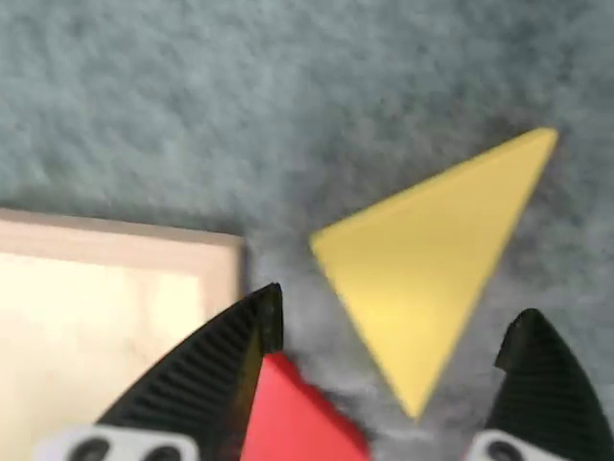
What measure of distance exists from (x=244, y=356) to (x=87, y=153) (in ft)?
0.245

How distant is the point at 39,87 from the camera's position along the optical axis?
11.8 centimetres

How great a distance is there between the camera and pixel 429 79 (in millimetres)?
113

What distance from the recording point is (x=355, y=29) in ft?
0.361

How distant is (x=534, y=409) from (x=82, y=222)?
124 mm

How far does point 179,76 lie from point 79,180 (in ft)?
0.143

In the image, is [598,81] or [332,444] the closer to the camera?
[598,81]

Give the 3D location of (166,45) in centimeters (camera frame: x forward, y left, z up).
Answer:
(11.3, 3.9, 4.8)

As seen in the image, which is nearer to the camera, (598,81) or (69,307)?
(598,81)

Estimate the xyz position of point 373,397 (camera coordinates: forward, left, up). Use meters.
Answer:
(0.148, -0.020, -0.057)

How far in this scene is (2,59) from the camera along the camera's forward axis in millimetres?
116

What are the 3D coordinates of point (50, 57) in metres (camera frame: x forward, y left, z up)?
(0.115, 0.071, 0.046)

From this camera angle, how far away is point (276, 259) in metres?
0.133

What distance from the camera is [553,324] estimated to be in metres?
0.136

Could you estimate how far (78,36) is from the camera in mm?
113

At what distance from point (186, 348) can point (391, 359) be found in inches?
2.50

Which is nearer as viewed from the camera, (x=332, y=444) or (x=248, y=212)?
(x=248, y=212)

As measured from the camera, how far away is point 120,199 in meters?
0.128

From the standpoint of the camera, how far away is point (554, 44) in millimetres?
109

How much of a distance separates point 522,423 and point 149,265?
0.335 feet
